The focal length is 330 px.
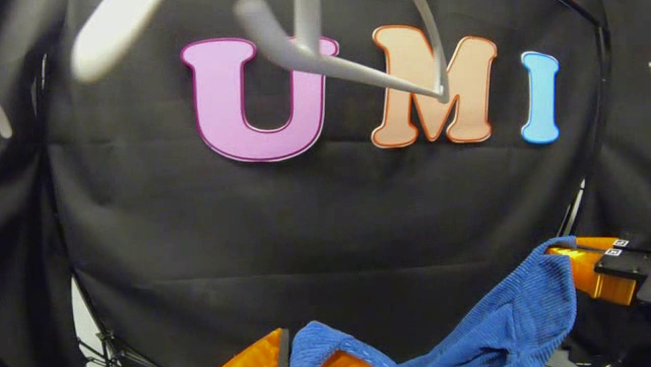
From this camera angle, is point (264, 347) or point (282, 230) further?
point (282, 230)

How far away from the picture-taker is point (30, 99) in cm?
42.0

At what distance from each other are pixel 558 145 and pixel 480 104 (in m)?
0.308

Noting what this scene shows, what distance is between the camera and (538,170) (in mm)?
747

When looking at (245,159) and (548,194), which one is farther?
(548,194)

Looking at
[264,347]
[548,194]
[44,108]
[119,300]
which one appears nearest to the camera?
[264,347]

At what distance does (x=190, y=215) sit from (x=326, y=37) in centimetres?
49.1

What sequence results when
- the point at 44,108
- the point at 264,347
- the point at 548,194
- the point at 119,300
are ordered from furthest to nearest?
1. the point at 548,194
2. the point at 119,300
3. the point at 44,108
4. the point at 264,347

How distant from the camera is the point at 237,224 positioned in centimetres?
65.8

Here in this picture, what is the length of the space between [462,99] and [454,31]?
17.7cm

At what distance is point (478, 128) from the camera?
2.241ft

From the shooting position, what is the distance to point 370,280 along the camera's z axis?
77.0cm

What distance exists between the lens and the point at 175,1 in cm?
50.2

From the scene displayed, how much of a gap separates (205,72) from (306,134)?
244 millimetres

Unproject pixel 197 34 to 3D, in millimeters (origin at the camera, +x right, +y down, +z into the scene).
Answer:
(-241, -333, 534)

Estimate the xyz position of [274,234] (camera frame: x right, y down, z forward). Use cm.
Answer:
(-10.8, 12.4, 68.3)

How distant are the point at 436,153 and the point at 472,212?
0.205 meters

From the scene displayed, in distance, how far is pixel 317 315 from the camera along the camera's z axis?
2.537 feet

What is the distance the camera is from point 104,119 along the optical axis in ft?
1.738

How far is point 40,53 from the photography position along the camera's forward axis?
0.408 metres

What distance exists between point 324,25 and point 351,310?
760 mm

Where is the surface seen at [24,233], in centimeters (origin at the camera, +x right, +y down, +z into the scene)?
(-57.1, 10.8, 41.5)
